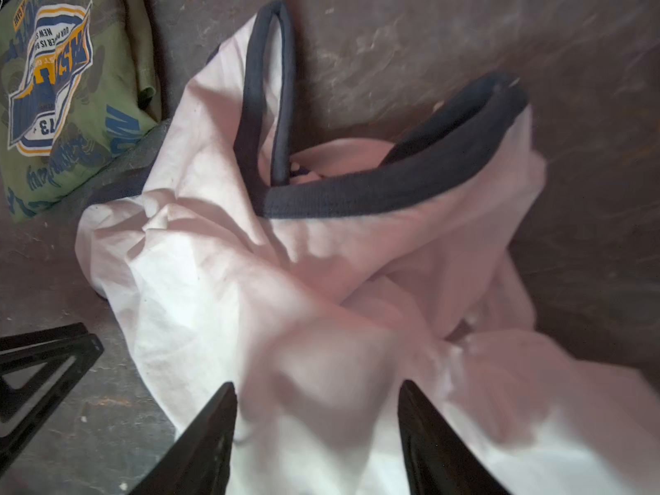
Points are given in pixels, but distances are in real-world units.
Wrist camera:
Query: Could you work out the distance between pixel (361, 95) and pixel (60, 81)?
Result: around 28.6 cm
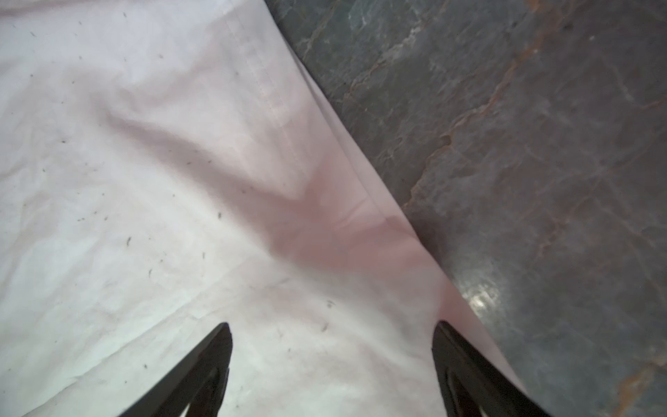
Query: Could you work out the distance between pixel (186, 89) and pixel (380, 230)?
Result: around 13.5 cm
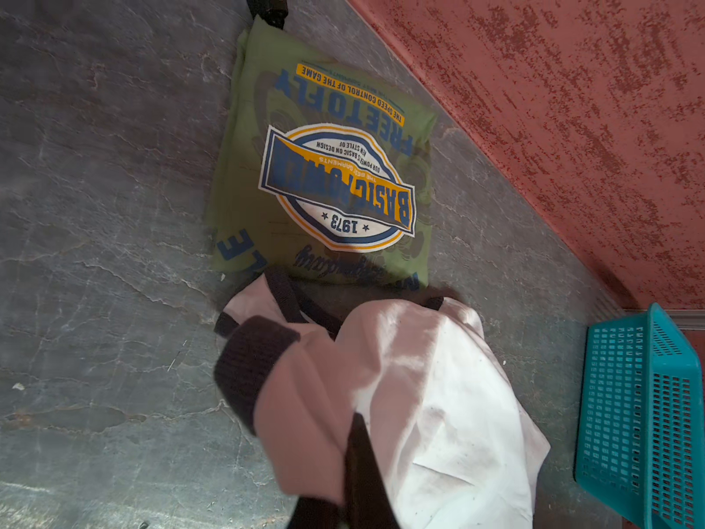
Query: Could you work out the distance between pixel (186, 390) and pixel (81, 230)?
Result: around 14.0 cm
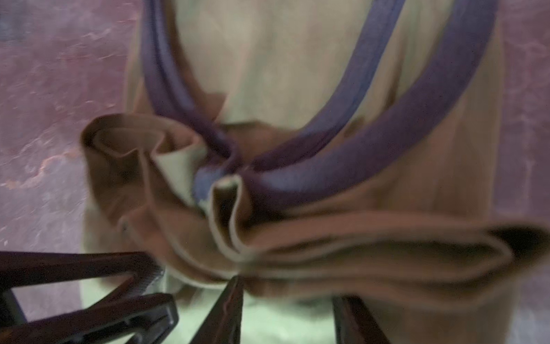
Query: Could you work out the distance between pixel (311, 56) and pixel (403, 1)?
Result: around 4.8 cm
